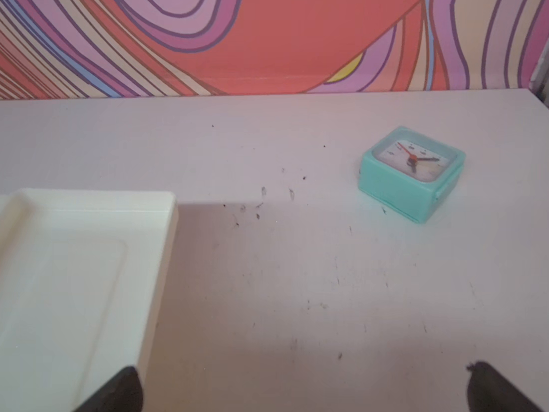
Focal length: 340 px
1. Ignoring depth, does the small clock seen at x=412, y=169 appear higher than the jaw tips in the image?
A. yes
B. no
A
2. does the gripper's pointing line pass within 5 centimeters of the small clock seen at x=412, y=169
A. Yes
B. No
B
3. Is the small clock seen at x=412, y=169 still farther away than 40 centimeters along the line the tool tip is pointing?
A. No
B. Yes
A
